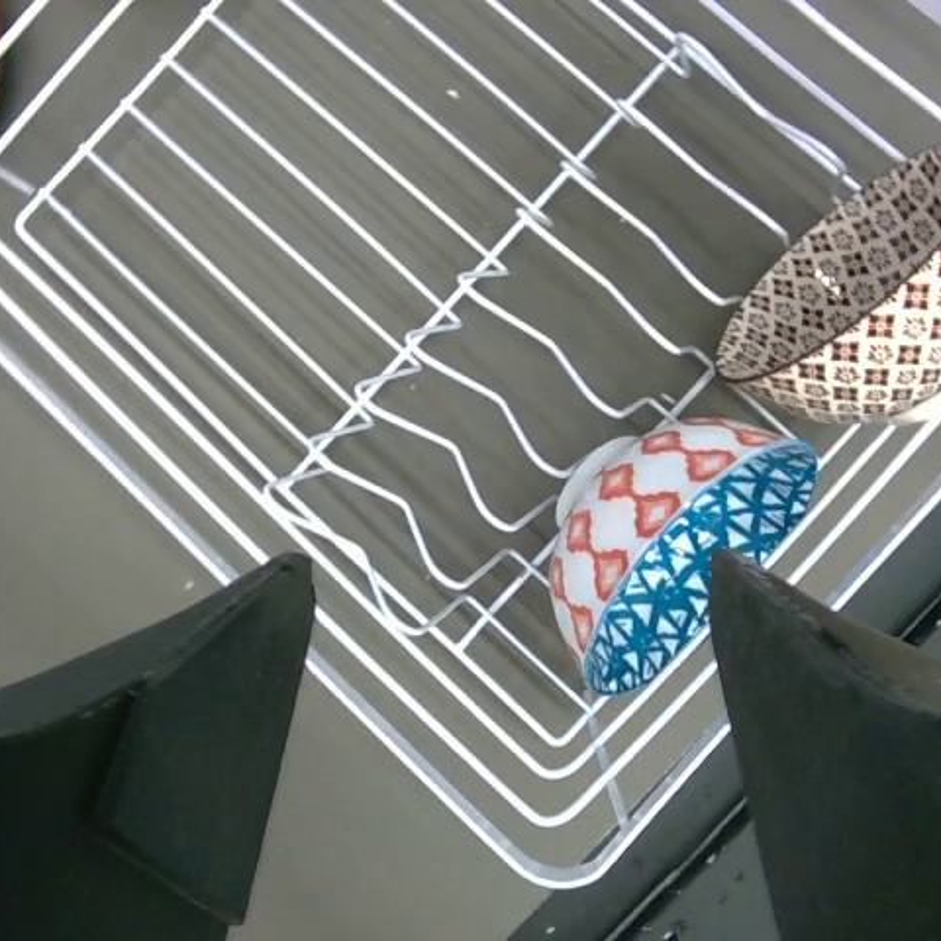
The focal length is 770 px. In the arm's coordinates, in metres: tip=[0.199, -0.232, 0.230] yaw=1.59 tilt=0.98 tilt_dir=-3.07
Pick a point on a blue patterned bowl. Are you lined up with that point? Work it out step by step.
Blue patterned bowl: pixel (694, 489)
Spot straight below the gripper: (548, 559)
Gap right in the picture ≈ 0.049 m
Gap up in the picture ≈ 0.022 m
Picture right, in the arm's axes = (cos(yaw), sin(yaw)) = (cos(1.59), sin(1.59)) = (-0.019, 1.000)
Picture up, in the arm's axes = (-sin(yaw), cos(yaw)) = (-1.000, -0.019)
Move = gap right * picture right + gap up * picture up = 0.049 * (-0.019, 1.000) + 0.022 * (-1.000, -0.019) = (-0.023, 0.049) m
Goal = tip + move = (0.199, -0.232) + (-0.023, 0.049) = (0.176, -0.183) m
Length of the move = sqrt((-0.023)^2 + 0.049^2) = 0.054 m
Lined up (within 0.02 m)? 0.054 >= 0.02, so no
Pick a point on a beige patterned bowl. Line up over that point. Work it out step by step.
Beige patterned bowl: pixel (891, 298)
Spot straight below the gripper: (548, 559)
Gap right in the picture ≈ 0.109 m
Gap up in the picture ≈ 0.078 m
Picture right, in the arm's axes = (cos(yaw), sin(yaw)) = (cos(1.59), sin(1.59)) = (-0.019, 1.000)
Picture up, in the arm's axes = (-sin(yaw), cos(yaw)) = (-1.000, -0.019)
Move = gap right * picture right + gap up * picture up = 0.109 * (-0.019, 1.000) + 0.078 * (-1.000, -0.019) = (-0.080, 0.108) m
Goal = tip + move = (0.199, -0.232) + (-0.080, 0.108) = (0.119, -0.124) m
Length of the move = sqrt((-0.080)^2 + 0.108^2) = 0.134 m
Lined up to begin with (within 0.02 m)? 0.134 >= 0.02, so no
